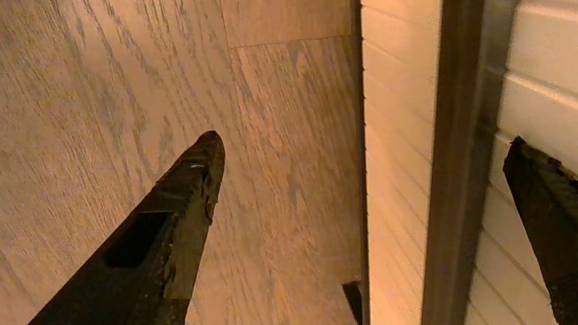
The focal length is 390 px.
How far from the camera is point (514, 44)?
0.116 metres

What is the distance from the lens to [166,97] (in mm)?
383

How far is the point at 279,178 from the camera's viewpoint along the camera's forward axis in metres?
0.442

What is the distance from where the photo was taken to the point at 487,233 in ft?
0.480

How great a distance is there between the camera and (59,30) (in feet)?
1.129

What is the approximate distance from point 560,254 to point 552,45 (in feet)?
0.187

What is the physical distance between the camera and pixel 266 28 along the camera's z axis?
0.369 metres

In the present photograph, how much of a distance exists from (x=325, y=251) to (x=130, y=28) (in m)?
0.329

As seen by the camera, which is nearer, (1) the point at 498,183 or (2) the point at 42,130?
(1) the point at 498,183

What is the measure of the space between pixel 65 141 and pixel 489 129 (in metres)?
0.375

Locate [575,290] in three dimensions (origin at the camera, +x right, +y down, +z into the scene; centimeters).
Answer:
(6.7, 3.0, 8.3)

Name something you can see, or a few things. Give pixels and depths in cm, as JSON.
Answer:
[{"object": "dark strip", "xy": [456, 167], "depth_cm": 14.6}]

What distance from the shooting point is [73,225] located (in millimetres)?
424

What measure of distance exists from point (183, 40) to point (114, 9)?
57 millimetres

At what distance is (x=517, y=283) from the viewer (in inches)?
5.20

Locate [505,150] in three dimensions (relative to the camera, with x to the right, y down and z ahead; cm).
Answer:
(7.5, -0.4, 12.9)

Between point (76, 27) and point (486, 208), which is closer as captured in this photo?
point (486, 208)

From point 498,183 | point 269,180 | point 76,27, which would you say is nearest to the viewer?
point 498,183
